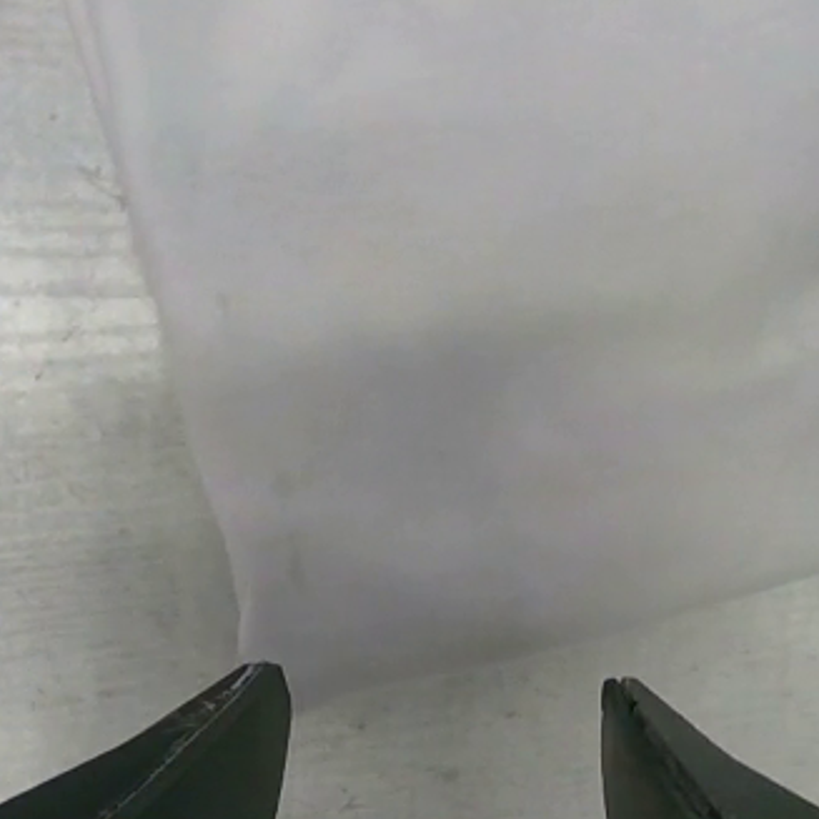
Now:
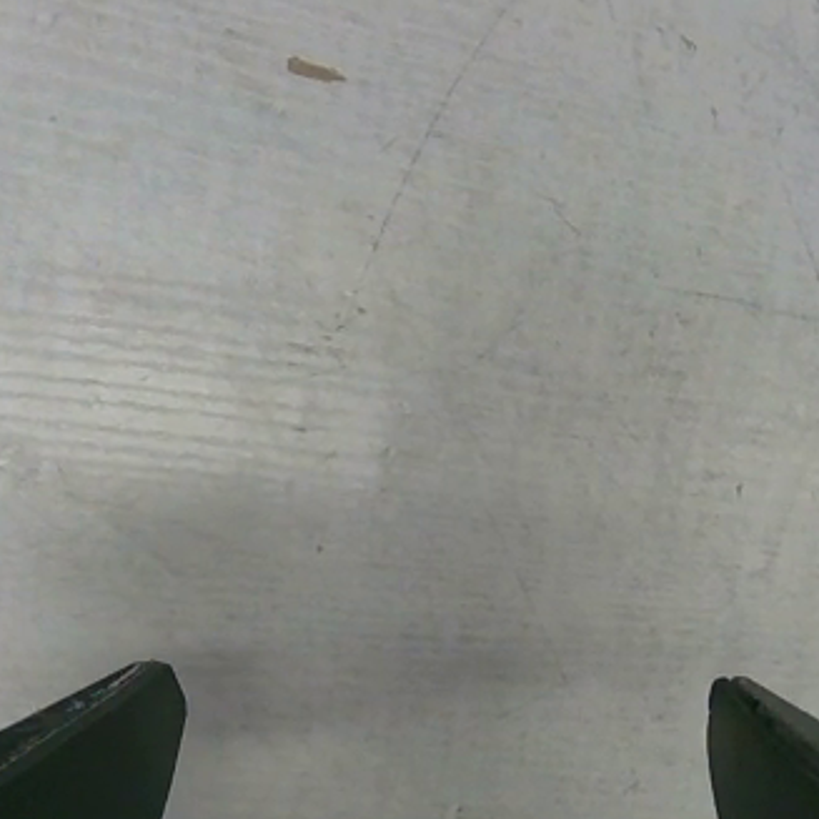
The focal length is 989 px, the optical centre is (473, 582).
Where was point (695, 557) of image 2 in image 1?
[363, 546]
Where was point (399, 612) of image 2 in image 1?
[19, 682]
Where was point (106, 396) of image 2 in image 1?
out of view
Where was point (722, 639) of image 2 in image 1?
[418, 629]
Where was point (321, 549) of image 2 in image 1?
out of view
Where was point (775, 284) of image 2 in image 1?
[395, 208]
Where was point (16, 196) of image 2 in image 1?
out of view
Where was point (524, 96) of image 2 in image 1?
[9, 44]
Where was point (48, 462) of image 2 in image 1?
out of view
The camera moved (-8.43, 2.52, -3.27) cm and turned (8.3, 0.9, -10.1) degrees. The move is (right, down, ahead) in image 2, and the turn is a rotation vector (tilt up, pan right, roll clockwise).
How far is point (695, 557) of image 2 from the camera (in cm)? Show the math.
In image 1: (363, 546)
Lens distortion: small
Corrected for the turn = (363, 546) rotated by (-8.3, -0.9, 10.1) degrees = (342, 669)
Parallax in x = 342 - 695 = -353 px
Pixels from centre = 342 - 473 = -131 px
Depth = (focal length * move right - pixels from centre * move ahead) / parallax = (989 * (-8.43) - (-131) * (-3.27)) / (-353) = (-8337.27 - 428.37) / (-353) = -8765.64 / (-353) = 24.8 cm
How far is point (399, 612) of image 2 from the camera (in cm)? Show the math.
In image 1: (19, 682)
Lens distortion: small
Corrected for the turn = (19, 682) rotated by (-8.3, -0.9, 10.1) degrees = (-33, 745)
Parallax in x = -33 - 399 = -432 px
Pixels from centre = -33 - 473 = -506 px
Depth = (focal length * move right - pixels from centre * move ahead) / parallax = (989 * (-8.43) - (-506) * (-3.27)) / (-432) = (-8337.27 - 1654.62) / (-432) = -9991.89 / (-432) = 23.1 cm
